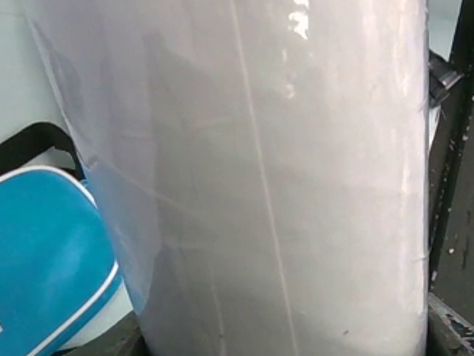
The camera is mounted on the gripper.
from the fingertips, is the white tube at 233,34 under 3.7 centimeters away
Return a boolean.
False

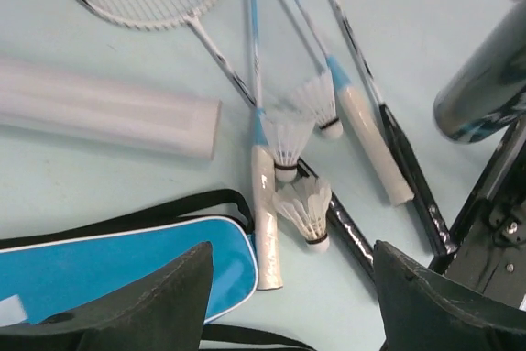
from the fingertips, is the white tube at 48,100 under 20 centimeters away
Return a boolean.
False

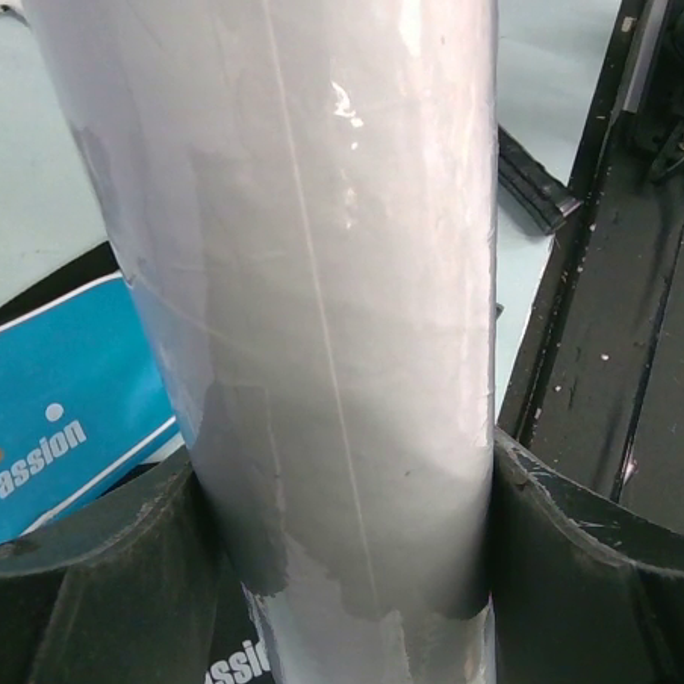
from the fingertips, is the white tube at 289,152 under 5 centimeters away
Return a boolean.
False

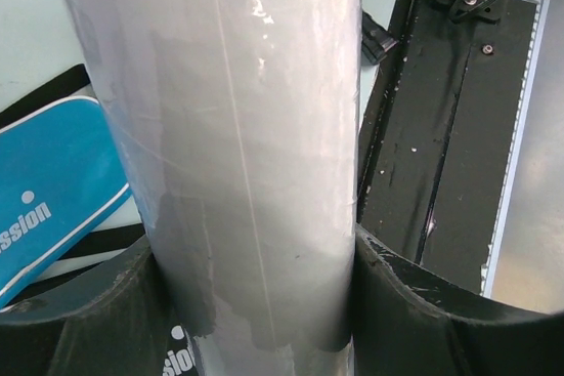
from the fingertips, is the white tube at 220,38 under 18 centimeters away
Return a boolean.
True

